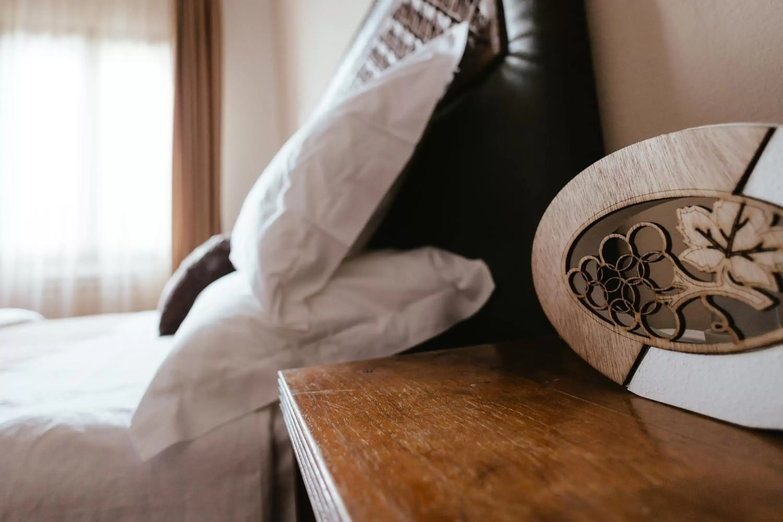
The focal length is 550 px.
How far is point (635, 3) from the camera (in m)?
0.439
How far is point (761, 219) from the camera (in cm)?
26.8
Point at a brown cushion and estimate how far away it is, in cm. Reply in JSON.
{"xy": [193, 281], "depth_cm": 94.3}
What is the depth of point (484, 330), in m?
0.590
